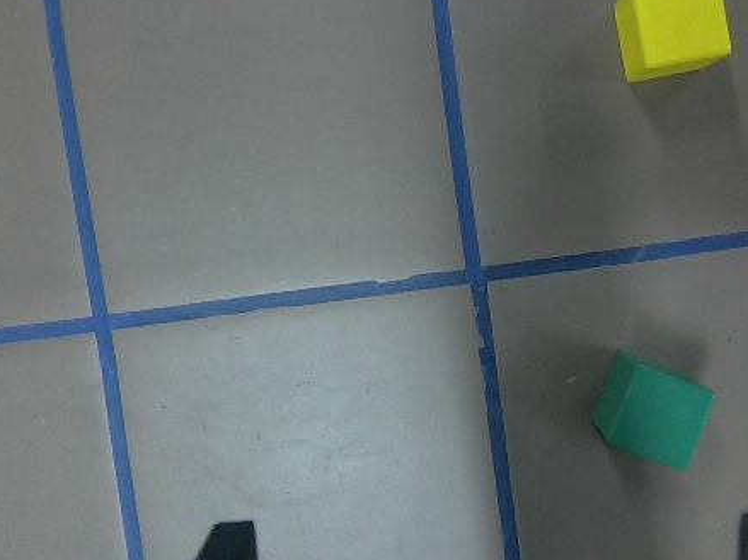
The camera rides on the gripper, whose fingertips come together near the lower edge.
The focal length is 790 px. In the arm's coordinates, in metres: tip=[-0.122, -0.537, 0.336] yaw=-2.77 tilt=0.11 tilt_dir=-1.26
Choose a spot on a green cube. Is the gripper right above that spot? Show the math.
Green cube: at (651, 414)
Where the gripper would land: (452, 341)
Gap right in the picture ≈ 0.111 m
Gap up in the picture ≈ -0.039 m
Picture right, in the arm's axes = (cos(yaw), sin(yaw)) = (cos(-2.77), sin(-2.77)) = (-0.932, -0.363)
Picture up, in the arm's axes = (-sin(yaw), cos(yaw)) = (0.363, -0.932)
Move = gap right · picture right + gap up · picture up = 0.111 · (-0.932, -0.363) + (-0.039) · (0.363, -0.932) = (-0.118, -0.004) m
New position = tip + move = (-0.122, -0.537) + (-0.118, -0.004) = (-0.240, -0.541) m
Distance to move = √((-0.118)² + (-0.004)²) = 0.118 m
Lined up (within 0.02 m)? 0.118 ≥ 0.02, so no
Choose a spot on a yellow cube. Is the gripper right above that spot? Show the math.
Yellow cube: at (670, 17)
Where the gripper would land: (452, 341)
Gap right in the picture ≈ 0.126 m
Gap up in the picture ≈ 0.186 m
Picture right, in the arm's axes = (cos(yaw), sin(yaw)) = (cos(-2.77), sin(-2.77)) = (-0.932, -0.363)
Picture up, in the arm's axes = (-sin(yaw), cos(yaw)) = (0.363, -0.932)
Move = gap right · picture right + gap up · picture up = 0.126 · (-0.932, -0.363) + 0.186 · (0.363, -0.932) = (-0.050, -0.219) m
New position = tip + move = (-0.122, -0.537) + (-0.050, -0.219) = (-0.172, -0.756) m
Distance to move = √((-0.050)² + (-0.219)²) = 0.225 m
Lined up (within 0.02 m)? 0.225 ≥ 0.02, so no
